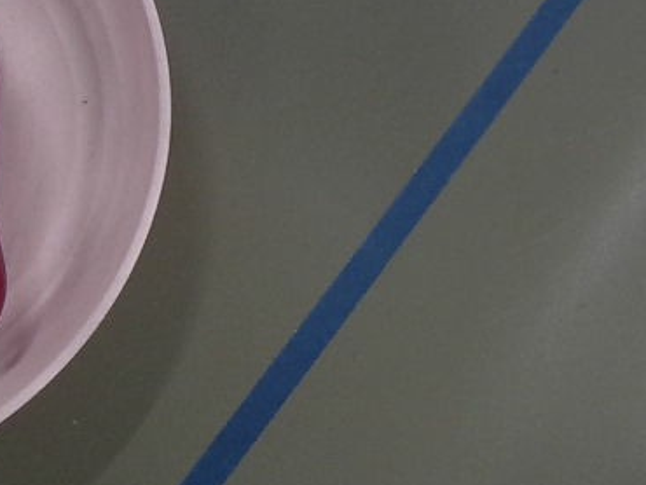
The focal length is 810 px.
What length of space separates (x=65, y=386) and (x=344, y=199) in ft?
0.325

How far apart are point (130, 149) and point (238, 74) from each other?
42 mm

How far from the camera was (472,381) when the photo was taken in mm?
248

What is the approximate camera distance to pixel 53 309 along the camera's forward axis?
8.93 inches

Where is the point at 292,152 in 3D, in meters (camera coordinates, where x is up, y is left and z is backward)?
(0.027, 0.009, -0.246)

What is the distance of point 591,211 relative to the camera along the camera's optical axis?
0.846ft

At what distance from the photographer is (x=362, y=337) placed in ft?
0.805

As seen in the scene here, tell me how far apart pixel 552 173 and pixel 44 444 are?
0.175m

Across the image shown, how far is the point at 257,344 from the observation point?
242mm

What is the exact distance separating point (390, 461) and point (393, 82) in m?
0.116

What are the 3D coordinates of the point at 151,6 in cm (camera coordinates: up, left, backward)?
(6.7, 4.9, -22.7)

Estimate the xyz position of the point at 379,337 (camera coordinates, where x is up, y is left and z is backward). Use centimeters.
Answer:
(-2.9, -1.7, -24.6)

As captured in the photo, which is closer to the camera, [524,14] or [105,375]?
[105,375]

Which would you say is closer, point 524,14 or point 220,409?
point 220,409

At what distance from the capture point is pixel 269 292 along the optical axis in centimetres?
24.2

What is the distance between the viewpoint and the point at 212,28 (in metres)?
0.247

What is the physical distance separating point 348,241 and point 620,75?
0.107 meters

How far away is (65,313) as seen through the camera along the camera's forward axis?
0.731 feet

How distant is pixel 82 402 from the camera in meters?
0.236

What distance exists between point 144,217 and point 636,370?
6.32 inches
